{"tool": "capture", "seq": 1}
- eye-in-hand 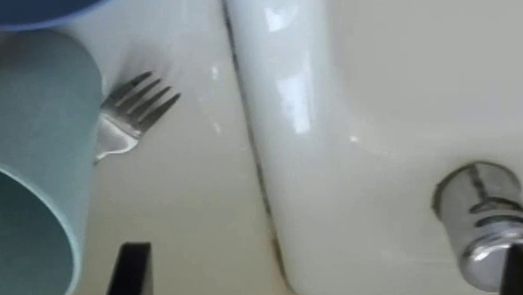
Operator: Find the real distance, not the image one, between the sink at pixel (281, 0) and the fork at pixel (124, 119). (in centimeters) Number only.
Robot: 10.5
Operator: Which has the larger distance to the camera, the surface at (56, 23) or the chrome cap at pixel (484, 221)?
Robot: chrome cap at pixel (484, 221)
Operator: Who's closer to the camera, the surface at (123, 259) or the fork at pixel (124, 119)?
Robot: surface at (123, 259)
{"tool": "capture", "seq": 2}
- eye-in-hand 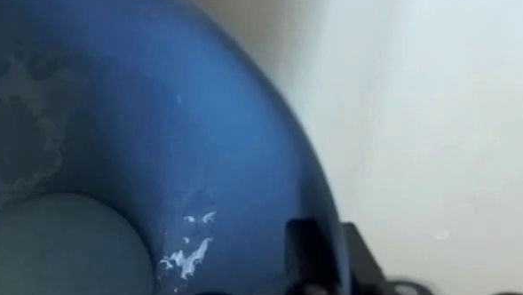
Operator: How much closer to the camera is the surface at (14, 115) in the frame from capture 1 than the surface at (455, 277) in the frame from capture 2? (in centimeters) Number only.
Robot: 19.0
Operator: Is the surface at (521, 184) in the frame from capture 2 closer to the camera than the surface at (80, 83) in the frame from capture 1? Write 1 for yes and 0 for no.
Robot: 0
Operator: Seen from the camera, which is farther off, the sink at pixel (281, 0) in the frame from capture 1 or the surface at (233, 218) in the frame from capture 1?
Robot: surface at (233, 218) in the frame from capture 1
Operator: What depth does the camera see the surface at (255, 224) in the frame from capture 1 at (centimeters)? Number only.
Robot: 39.2
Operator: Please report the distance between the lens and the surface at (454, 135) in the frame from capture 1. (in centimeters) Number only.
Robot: 34.7
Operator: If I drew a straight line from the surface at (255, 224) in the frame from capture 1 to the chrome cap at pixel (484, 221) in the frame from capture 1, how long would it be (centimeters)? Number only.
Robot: 13.1
